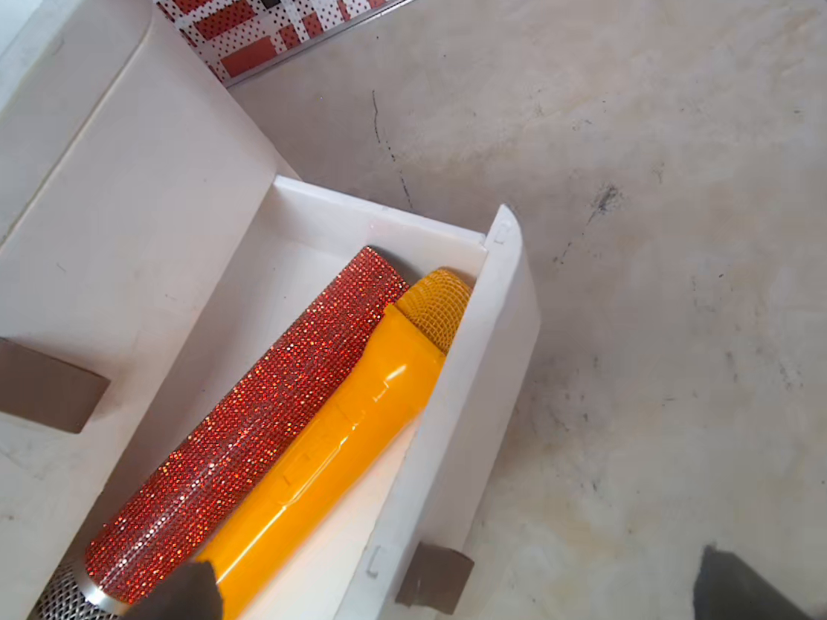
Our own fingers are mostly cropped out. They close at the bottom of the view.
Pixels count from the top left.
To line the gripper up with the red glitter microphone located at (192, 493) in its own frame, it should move 12.2 centimetres to the left and 8.3 centimetres down.
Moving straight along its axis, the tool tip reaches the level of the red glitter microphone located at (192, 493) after 10.8 centimetres.
